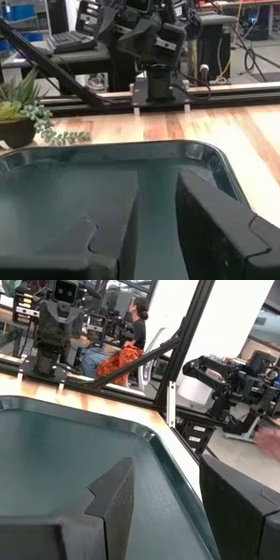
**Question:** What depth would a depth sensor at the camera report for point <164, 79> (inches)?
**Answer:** 29.1 in

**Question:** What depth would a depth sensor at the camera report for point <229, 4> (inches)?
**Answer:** 171.1 in

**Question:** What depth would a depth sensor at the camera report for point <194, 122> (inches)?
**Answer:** 27.2 in

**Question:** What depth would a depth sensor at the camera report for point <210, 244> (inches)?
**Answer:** 3.3 in

